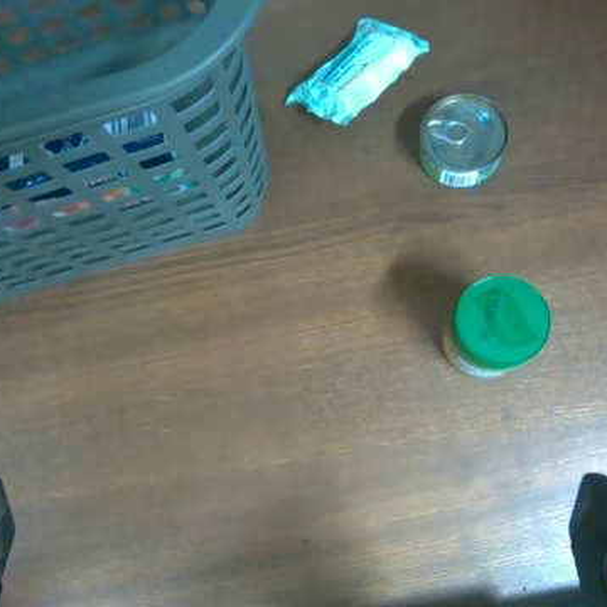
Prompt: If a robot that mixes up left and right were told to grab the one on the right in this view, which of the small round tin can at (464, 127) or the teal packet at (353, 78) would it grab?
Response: the teal packet

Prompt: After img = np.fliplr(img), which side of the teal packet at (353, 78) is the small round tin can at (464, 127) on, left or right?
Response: left

